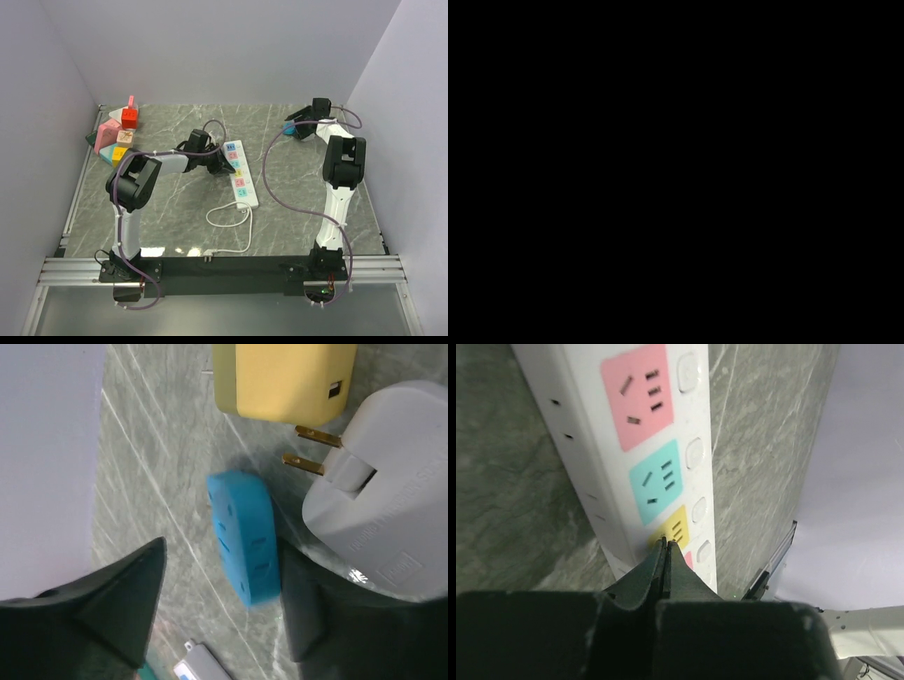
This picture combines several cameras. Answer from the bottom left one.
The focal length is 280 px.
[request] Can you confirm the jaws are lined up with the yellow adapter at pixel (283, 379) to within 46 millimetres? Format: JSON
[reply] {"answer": false}
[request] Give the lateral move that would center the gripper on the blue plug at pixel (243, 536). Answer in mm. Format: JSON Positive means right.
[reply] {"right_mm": 12}
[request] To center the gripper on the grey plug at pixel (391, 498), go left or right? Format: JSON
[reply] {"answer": "right"}
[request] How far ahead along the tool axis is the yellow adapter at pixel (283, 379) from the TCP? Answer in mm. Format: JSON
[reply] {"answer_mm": 5}
